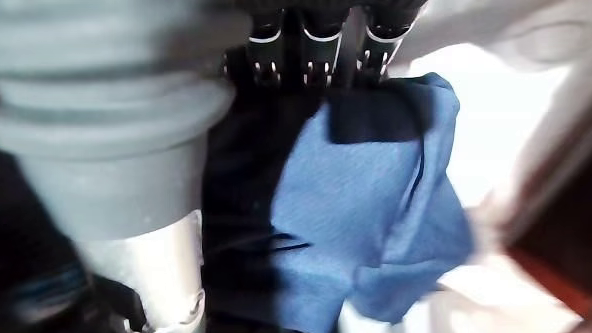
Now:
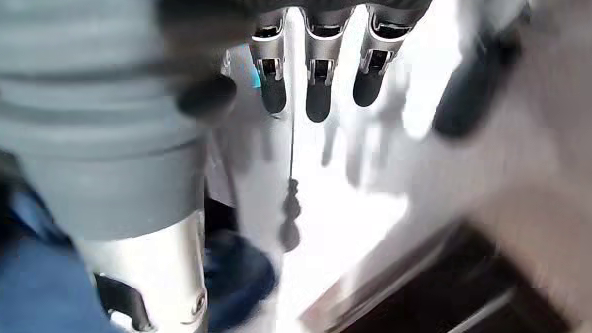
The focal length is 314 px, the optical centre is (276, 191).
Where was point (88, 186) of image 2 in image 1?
on the gripper
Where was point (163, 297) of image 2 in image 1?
on the gripper
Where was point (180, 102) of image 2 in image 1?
on the gripper
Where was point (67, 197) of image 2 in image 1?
on the gripper
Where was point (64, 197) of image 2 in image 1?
on the gripper
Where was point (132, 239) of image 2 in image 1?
on the gripper
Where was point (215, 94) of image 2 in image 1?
on the gripper
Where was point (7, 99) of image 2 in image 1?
on the gripper
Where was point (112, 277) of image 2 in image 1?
on the gripper
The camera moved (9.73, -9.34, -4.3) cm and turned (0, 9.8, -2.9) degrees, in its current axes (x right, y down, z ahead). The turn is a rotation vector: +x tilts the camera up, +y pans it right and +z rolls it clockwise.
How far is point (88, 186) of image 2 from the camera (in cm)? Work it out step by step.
Match in image 1: it moves with the camera, so can't triangulate
Estimated depth ≈ 5.9 cm
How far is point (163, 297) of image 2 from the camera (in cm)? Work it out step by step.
Match in image 1: it moves with the camera, so can't triangulate
Estimated depth ≈ 7.8 cm
